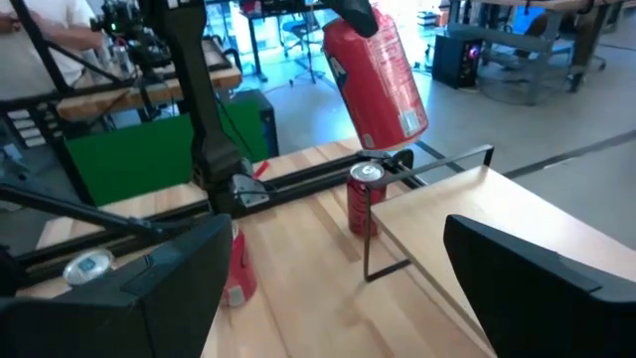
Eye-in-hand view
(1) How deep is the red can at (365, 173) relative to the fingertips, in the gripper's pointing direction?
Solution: 39.4 cm
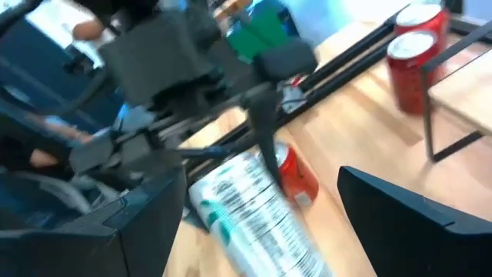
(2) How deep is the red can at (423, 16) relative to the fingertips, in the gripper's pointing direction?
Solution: 30.5 cm
